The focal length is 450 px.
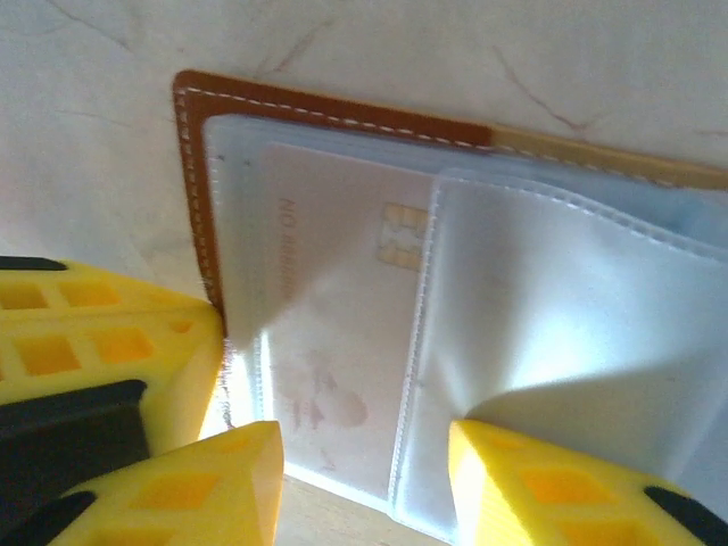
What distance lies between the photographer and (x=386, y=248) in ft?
0.26

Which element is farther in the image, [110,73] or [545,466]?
[110,73]

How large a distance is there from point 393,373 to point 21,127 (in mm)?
113

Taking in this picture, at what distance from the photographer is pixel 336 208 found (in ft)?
0.26

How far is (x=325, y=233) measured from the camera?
84mm

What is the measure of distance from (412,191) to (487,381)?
3.9 centimetres

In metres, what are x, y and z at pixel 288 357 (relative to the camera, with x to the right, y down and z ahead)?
(-0.017, 0.020, 0.105)

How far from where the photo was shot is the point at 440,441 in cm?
9.7

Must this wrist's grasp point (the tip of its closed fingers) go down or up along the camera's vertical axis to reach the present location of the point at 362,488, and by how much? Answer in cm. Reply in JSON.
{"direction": "down", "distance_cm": 2.2}

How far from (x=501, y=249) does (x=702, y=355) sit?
0.108ft

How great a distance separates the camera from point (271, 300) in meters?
0.10

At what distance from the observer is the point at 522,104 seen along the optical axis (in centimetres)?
6.4

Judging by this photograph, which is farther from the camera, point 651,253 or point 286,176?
point 286,176

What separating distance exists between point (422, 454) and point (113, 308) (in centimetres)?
7.4

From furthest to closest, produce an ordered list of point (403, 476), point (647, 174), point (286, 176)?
point (403, 476) > point (286, 176) > point (647, 174)

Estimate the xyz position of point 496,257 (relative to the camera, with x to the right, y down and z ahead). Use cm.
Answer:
(2.2, -0.3, 7.2)

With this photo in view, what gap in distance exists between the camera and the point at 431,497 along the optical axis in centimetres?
10.8

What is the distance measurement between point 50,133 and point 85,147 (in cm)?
1.2

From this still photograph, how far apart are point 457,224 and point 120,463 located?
69 millimetres

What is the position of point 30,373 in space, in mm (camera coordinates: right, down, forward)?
(-52, 16, 70)

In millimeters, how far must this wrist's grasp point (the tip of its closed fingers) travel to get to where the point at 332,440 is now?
24

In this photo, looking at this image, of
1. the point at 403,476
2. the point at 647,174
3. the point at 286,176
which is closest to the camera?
the point at 647,174

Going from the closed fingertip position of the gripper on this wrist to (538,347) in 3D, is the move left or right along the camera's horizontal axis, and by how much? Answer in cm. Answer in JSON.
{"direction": "right", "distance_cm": 2.9}

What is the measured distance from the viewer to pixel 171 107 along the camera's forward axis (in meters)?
0.09

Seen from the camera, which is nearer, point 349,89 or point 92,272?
point 349,89

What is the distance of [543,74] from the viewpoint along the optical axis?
0.06 m

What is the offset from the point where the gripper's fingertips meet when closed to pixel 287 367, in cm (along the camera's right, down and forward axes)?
(-1.9, -1.3, 1.4)
